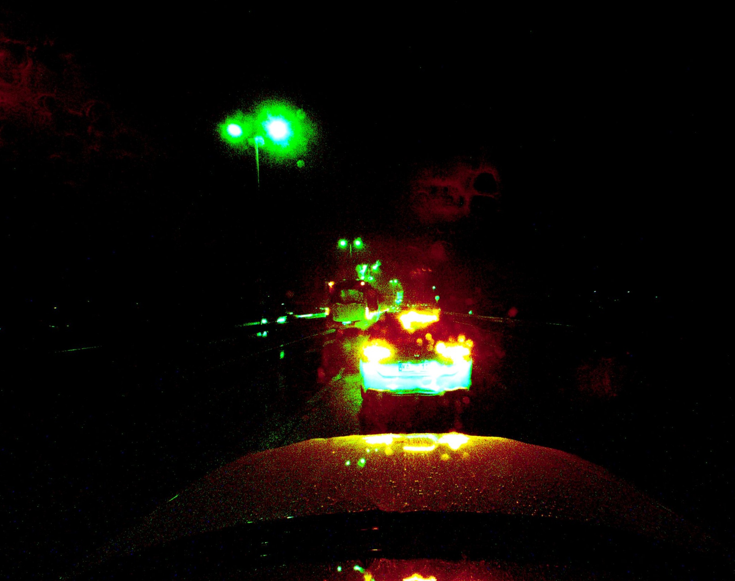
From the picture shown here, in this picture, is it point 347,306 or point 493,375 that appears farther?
point 347,306

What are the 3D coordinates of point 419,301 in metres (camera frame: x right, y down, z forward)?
(0.74, 0.15, 4.83)

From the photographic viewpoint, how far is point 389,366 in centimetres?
475

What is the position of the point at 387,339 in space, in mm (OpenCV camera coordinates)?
(288, 684, 4823)

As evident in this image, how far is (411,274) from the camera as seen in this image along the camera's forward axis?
489 centimetres

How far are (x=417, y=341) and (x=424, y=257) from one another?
120 centimetres

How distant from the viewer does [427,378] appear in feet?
15.0

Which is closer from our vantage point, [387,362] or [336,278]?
[387,362]

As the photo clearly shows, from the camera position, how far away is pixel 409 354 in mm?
4700

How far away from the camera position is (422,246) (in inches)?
182

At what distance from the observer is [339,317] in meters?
19.0

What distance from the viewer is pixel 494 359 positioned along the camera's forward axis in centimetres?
925

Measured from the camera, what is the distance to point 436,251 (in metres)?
4.89

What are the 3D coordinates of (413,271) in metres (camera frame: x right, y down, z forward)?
(0.65, -0.27, 4.78)

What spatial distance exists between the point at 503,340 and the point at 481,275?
24563 millimetres

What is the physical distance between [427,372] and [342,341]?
1461 centimetres

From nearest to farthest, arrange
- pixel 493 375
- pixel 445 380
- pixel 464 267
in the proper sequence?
pixel 445 380 < pixel 493 375 < pixel 464 267

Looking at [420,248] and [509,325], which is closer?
[420,248]

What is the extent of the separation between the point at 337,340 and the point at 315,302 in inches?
2052

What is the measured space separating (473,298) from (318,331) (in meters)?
30.4

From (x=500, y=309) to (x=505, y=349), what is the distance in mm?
24512

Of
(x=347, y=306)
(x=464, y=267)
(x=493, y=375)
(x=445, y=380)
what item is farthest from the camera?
(x=464, y=267)

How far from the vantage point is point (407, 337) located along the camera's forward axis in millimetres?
4812
